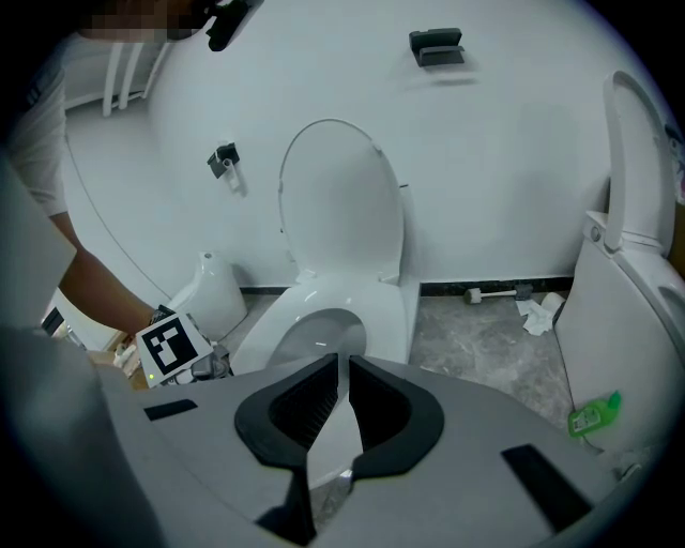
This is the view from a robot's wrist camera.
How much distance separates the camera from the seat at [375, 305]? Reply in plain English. The camera is 0.332 metres from the seat at [375, 305].
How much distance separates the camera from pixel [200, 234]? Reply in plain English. The camera is 1.270 metres from pixel [200, 234].
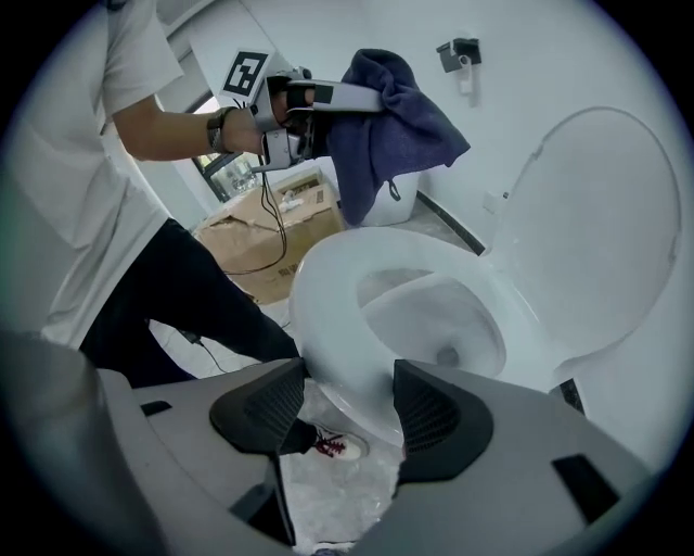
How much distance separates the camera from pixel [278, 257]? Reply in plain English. The camera is 0.845 metres from pixel [278, 257].
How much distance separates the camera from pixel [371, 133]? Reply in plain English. The camera is 0.139 metres from pixel [371, 133].
